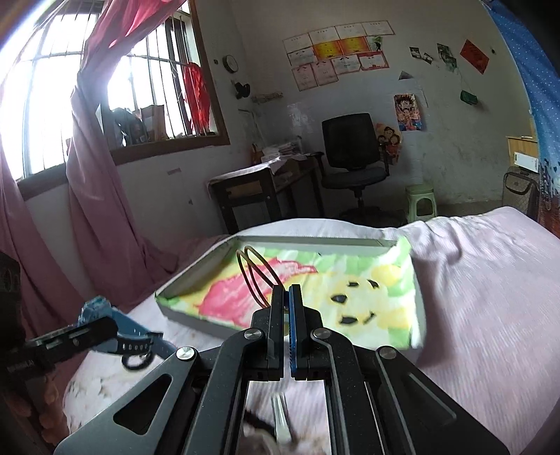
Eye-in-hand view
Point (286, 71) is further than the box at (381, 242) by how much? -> 137.2 centimeters
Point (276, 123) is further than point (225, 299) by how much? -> 168.3 centimeters
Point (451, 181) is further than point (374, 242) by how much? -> 123.1 centimeters
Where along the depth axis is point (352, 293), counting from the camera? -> 29.4 centimeters
